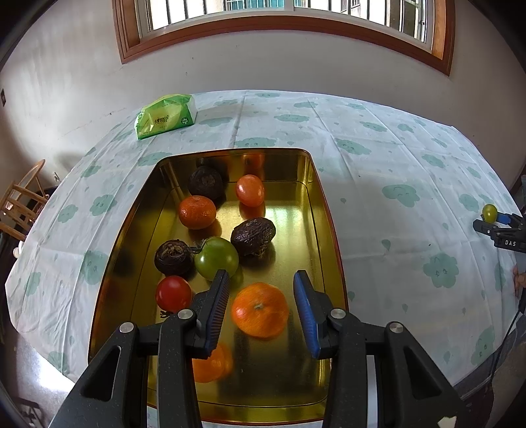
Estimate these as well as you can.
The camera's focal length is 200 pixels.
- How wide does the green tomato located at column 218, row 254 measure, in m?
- It's about 0.032 meters across.
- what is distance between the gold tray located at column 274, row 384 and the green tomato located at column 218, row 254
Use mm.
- Around 110 millimeters.
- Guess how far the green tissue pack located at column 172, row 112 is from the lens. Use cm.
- Looks like 34.2 centimeters.
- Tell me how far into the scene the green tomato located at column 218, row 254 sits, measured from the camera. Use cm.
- I'd estimate 15.2 centimeters.
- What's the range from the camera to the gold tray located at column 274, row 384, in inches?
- About 4.5 inches.
